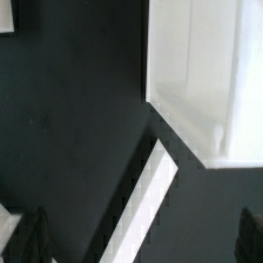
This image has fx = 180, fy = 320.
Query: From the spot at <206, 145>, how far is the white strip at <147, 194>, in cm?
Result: 11.6
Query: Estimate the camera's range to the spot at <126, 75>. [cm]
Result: 22.2
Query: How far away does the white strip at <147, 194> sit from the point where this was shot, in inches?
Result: 8.4
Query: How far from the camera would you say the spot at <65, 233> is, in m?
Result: 0.234
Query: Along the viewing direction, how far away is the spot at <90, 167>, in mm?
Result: 229
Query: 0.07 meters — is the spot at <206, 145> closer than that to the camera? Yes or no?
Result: No
